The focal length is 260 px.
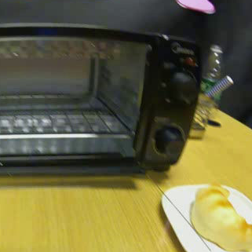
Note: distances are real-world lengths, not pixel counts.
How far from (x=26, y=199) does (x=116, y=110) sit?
18.3 centimetres

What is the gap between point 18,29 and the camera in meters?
0.198

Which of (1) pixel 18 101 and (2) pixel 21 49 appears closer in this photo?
(2) pixel 21 49

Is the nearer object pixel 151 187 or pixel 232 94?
pixel 151 187

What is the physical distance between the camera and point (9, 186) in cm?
24.6

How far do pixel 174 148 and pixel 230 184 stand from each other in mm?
118

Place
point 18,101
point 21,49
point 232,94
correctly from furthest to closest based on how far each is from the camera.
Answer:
point 232,94 > point 18,101 > point 21,49

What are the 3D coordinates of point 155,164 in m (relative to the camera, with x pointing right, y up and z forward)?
(0.038, -0.052, 0.311)

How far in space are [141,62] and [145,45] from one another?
2.4 cm

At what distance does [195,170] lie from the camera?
0.352m

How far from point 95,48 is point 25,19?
17.79 inches

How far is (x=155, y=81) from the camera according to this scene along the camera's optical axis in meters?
0.268

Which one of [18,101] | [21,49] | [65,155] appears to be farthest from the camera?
[18,101]

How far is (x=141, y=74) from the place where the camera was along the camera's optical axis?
27.5 centimetres

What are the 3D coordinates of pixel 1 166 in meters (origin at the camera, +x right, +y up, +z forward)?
(-0.137, -0.050, 0.248)

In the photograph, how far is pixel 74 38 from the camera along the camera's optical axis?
0.224m

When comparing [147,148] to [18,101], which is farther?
[18,101]

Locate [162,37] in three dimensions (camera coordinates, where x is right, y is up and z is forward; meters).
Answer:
(0.045, 0.106, 0.254)

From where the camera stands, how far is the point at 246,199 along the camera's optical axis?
285 mm

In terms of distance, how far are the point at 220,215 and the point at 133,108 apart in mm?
164

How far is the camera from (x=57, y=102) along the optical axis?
413 mm

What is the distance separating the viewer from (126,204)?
254mm

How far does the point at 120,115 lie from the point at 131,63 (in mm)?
83
